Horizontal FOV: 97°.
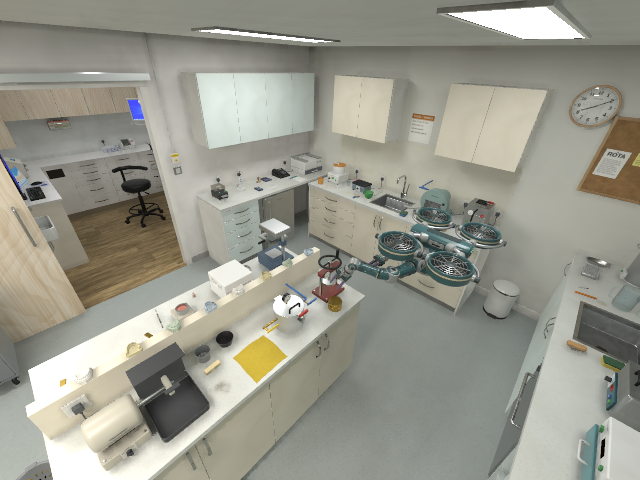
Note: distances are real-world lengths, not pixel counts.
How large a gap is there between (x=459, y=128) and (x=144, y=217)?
15.136ft

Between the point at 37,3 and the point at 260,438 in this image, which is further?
the point at 260,438

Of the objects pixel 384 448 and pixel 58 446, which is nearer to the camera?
pixel 58 446

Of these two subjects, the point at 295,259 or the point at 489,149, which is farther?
the point at 489,149

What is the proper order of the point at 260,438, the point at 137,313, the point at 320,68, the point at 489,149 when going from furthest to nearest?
the point at 320,68 → the point at 137,313 → the point at 489,149 → the point at 260,438

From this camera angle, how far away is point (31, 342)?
268.6 centimetres

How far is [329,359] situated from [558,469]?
129.2 centimetres

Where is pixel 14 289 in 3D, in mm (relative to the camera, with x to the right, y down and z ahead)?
(-2690, 436, 2508)

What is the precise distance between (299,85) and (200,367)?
10.968ft

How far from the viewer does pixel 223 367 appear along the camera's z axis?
5.098ft

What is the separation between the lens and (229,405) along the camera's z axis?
4.543ft

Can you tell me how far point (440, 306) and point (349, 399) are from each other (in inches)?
61.75

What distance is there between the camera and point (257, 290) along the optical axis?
1847 mm

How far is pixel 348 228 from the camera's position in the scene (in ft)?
12.32

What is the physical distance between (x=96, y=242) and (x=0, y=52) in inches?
107.11

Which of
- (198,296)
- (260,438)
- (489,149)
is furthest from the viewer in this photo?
(489,149)

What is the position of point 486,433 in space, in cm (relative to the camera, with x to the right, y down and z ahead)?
(125.3, 145.6, 214.3)

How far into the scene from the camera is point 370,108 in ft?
10.53

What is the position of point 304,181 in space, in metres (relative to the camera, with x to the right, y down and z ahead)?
(-0.217, -0.820, 3.992)

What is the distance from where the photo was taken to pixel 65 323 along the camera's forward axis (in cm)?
288.6

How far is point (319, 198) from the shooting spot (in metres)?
3.92

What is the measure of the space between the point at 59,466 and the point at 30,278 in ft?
7.09

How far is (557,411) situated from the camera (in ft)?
4.63
